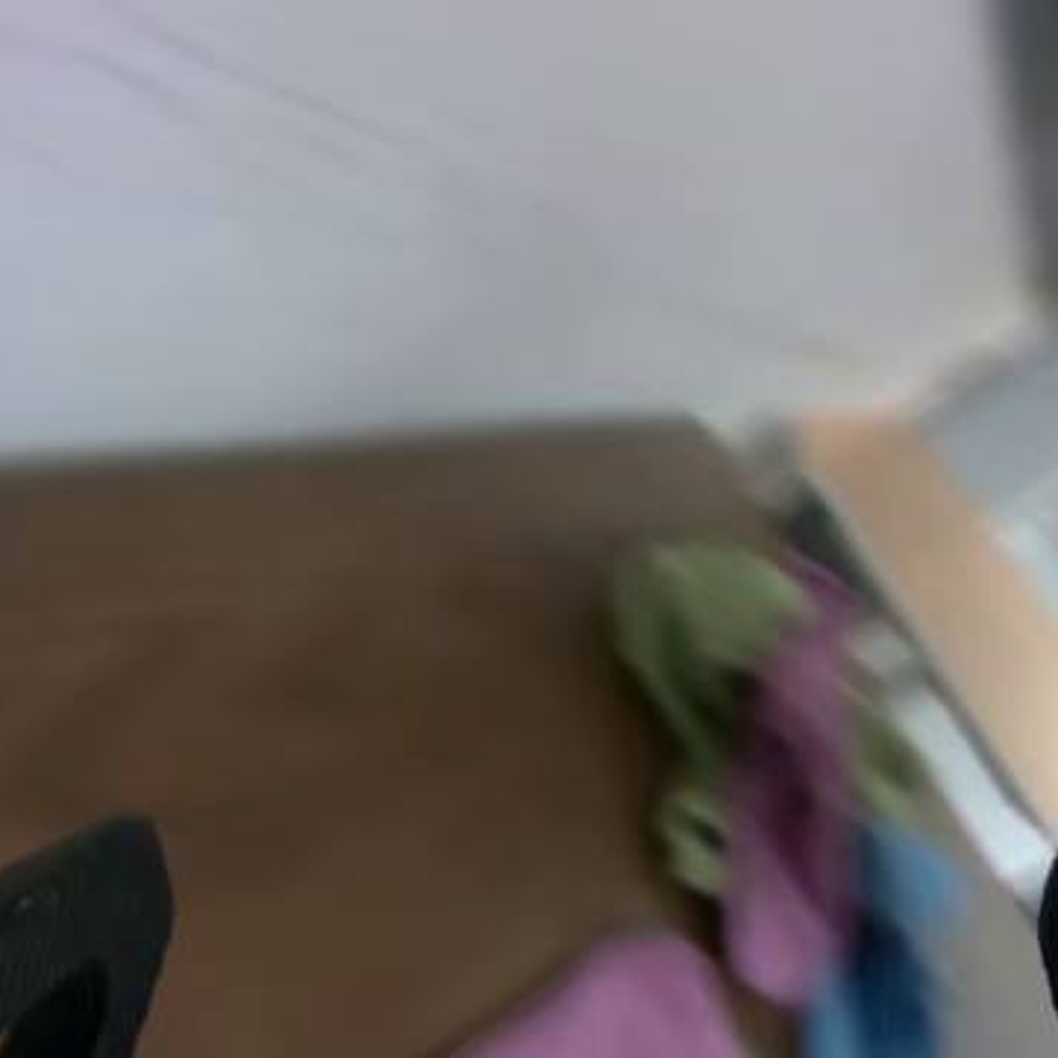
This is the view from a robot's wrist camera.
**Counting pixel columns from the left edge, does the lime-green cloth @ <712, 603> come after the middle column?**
yes

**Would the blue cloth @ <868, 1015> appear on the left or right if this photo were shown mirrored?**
left

